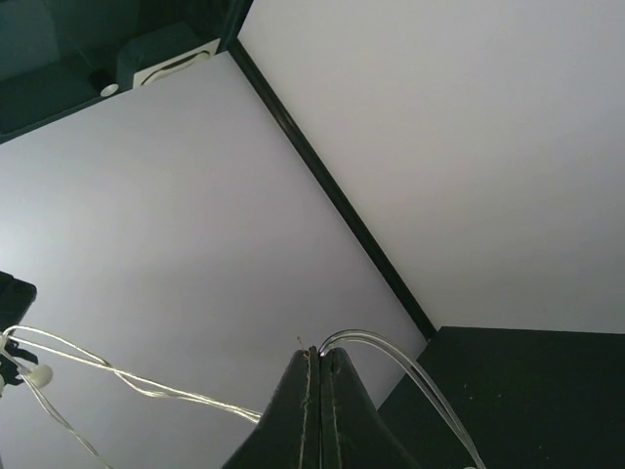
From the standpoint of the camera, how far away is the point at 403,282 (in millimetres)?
1046

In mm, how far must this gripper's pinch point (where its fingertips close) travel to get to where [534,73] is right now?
600

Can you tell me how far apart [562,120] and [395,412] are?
0.674m

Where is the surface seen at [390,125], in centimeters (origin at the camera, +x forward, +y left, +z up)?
(76.7, -16.4, 22.1)

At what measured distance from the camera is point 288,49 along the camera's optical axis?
843 mm

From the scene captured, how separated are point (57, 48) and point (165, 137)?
312.6 cm

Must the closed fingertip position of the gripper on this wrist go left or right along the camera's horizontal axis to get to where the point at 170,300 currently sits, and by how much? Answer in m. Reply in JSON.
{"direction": "left", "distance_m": 0.291}

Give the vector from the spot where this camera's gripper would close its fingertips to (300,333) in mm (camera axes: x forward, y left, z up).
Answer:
(820, 23, -201)

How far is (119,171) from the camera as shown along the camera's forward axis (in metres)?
0.789

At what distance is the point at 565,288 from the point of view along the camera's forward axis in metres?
0.700

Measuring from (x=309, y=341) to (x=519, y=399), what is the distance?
450mm

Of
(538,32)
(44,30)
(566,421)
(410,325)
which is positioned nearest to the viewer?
(538,32)

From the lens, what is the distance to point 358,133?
2.753 ft

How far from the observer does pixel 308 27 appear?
77.0cm

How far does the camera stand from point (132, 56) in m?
3.221

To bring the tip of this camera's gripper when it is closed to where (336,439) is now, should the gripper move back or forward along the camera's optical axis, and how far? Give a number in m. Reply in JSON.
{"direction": "back", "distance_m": 0.040}

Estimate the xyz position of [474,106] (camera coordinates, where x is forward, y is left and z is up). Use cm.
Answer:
(62.3, -27.2, 21.3)

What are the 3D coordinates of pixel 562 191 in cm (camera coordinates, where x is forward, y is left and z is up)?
(60.0, -40.3, 7.1)

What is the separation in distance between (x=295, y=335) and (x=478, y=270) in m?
0.439

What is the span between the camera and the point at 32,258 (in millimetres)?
695

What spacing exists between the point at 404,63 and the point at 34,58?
351.7 centimetres

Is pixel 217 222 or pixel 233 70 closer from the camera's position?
pixel 217 222

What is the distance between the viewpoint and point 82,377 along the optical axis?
70.1cm

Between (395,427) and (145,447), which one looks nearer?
(145,447)

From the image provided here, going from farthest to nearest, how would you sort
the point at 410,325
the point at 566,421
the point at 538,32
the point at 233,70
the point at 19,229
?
the point at 410,325
the point at 233,70
the point at 19,229
the point at 566,421
the point at 538,32

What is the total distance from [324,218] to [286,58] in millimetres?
393

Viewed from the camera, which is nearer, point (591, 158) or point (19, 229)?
point (591, 158)
